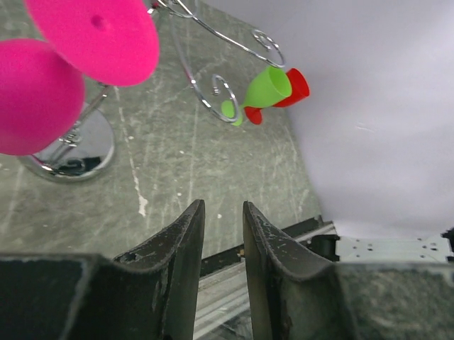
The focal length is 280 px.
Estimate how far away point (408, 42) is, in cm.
72.9
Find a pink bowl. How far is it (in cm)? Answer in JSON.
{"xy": [41, 88], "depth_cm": 18.8}
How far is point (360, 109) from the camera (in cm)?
82.6
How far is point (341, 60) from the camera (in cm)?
85.4
